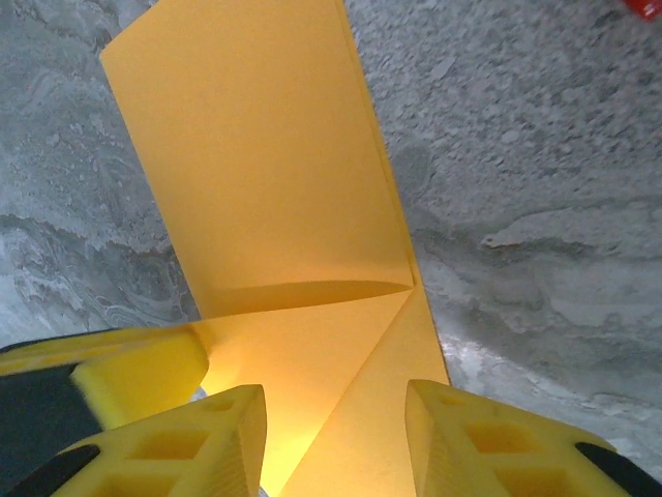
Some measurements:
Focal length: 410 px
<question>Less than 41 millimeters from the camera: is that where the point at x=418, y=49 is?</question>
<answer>No</answer>
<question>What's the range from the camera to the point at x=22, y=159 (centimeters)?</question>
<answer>About 21.7 centimeters</answer>
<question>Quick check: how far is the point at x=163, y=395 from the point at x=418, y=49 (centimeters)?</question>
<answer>About 11.7 centimeters</answer>
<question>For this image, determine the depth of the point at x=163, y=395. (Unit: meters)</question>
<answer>About 0.121 meters</answer>
